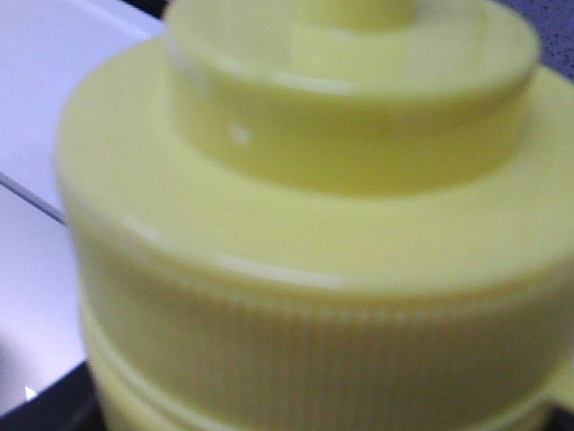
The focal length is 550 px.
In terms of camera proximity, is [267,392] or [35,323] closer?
[267,392]

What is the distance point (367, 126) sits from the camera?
0.061 meters

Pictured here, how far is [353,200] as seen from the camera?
64 millimetres

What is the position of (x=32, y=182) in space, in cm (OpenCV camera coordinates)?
(-11.8, -1.6, 26.4)

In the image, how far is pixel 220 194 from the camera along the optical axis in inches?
2.50

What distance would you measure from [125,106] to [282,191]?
30mm

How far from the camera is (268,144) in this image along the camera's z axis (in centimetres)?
6.3

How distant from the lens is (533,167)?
9.2cm

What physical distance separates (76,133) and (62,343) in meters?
0.172

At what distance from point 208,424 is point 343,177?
3.3 centimetres

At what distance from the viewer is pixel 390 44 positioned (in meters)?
0.068

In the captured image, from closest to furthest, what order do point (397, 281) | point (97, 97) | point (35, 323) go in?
point (397, 281) → point (97, 97) → point (35, 323)

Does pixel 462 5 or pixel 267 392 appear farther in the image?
pixel 462 5

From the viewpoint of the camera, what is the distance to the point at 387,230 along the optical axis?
61mm

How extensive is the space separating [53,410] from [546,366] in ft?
0.248

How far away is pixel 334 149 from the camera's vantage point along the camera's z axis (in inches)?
2.44

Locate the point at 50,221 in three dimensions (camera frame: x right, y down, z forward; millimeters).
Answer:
(-104, 3, 252)

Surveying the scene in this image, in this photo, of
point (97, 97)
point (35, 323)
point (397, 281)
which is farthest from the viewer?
point (35, 323)

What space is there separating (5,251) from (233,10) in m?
0.208

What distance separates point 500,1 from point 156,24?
221 mm

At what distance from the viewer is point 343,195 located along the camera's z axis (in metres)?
0.064

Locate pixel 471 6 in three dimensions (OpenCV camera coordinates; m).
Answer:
(0.032, -0.037, 0.095)

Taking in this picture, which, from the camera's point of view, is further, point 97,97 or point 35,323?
point 35,323
